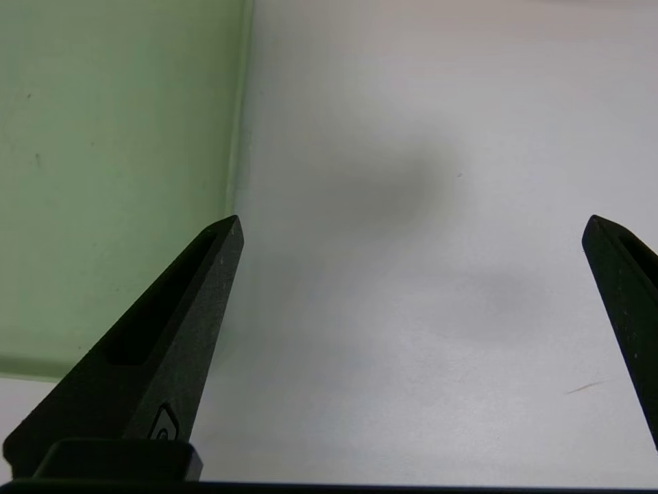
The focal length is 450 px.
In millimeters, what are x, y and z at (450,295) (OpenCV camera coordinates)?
(67, 27, 240)

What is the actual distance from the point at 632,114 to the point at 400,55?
136mm

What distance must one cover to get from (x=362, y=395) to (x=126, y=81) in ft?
0.701

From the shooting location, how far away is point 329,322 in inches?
9.58

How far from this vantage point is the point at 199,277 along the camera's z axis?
0.338 feet

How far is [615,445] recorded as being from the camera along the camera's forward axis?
23.0 centimetres

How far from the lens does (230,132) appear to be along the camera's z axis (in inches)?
9.84

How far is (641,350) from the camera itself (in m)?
0.092

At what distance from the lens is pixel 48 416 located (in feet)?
0.236

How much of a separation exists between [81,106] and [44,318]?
11.6 cm

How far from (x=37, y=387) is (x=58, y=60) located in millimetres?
176

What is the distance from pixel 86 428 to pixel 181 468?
0.018m

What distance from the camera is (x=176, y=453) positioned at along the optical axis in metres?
0.064

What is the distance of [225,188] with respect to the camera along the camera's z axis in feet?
0.817

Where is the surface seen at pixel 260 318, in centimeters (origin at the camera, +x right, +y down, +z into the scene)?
(-3.7, 3.8, 24.6)

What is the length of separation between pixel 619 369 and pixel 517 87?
16.8 cm

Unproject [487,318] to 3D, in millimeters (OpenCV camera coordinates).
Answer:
(87, 39, 238)

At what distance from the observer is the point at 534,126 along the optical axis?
9.48 inches
